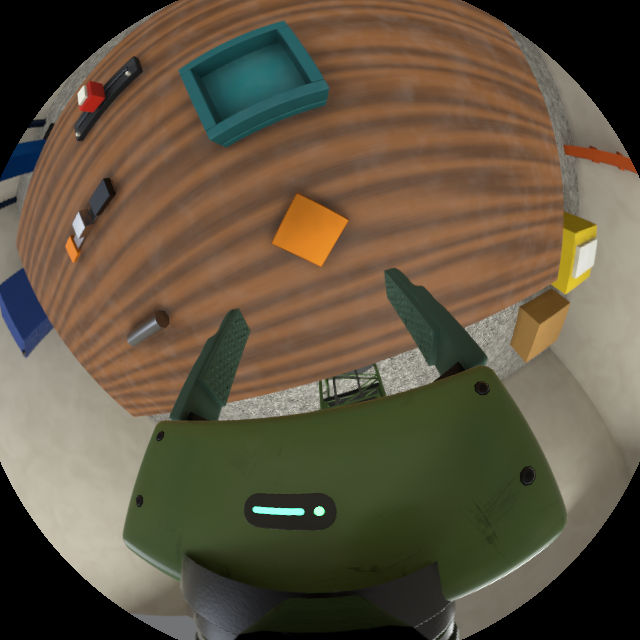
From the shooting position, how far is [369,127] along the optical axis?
0.606ft

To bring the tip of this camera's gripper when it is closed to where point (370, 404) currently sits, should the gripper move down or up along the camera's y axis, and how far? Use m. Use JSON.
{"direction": "down", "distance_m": 0.032}

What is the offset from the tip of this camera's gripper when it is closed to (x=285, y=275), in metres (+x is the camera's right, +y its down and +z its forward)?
(-0.045, -0.052, 0.154)

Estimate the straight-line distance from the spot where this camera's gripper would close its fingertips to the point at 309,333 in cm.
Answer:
21.7

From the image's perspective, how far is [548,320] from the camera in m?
1.089

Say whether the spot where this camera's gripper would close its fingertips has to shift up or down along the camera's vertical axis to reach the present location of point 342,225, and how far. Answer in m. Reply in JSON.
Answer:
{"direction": "up", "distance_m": 0.108}

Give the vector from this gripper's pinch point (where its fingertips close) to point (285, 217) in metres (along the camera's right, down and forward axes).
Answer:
(-0.038, -0.116, 0.095)

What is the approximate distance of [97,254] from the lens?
0.234 metres

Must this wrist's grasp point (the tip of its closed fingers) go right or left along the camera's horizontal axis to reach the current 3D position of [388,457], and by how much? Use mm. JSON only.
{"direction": "right", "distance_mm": 19}

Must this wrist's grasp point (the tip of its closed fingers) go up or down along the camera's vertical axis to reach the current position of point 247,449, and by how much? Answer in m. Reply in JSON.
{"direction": "down", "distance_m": 0.043}

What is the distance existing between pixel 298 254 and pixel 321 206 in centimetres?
7.0

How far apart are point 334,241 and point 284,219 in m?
0.071

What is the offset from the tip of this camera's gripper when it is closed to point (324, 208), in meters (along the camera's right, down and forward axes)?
(0.011, -0.126, 0.091)

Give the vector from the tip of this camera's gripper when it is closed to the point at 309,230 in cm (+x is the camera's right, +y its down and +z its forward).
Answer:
(-0.8, -10.1, 10.6)

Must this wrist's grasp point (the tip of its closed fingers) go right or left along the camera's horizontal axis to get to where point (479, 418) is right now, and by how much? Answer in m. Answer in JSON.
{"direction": "right", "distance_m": 0.040}

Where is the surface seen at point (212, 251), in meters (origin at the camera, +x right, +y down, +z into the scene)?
(-0.157, -0.100, 0.270)

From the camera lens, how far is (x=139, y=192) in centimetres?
19.8

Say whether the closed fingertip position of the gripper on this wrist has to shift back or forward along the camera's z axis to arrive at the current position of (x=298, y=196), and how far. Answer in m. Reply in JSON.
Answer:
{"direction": "forward", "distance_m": 0.081}

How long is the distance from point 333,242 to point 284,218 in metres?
0.071

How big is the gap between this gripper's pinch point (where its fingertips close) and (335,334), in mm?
224
